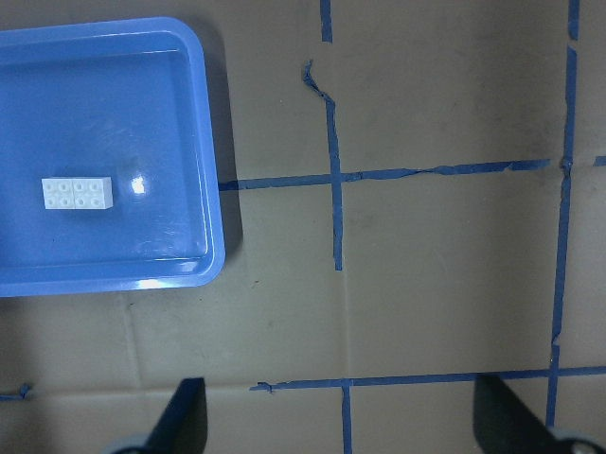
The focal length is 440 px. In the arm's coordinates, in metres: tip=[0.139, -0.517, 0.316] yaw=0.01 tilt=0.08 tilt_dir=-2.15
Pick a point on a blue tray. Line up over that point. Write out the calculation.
Blue tray: at (104, 98)
Where the gripper would land: (329, 234)
Error right in the picture ≈ -0.231 m
Error up in the picture ≈ 0.145 m
Picture right, in the arm's axes = (cos(yaw), sin(yaw)) = (cos(0.01), sin(0.01)) = (1.000, 0.010)
Picture up, in the arm's axes = (-sin(yaw), cos(yaw)) = (-0.010, 1.000)
Move = error right × picture right + error up × picture up = -0.231 × (1.000, 0.010) + 0.145 × (-0.010, 1.000) = (-0.232, 0.143) m
New position = tip + move = (0.139, -0.517) + (-0.232, 0.143) = (-0.093, -0.374) m
Distance to move = √((-0.232)² + 0.143²) = 0.273 m
Lined up before the move (within 0.02 m)? 0.273 ≥ 0.02, so no
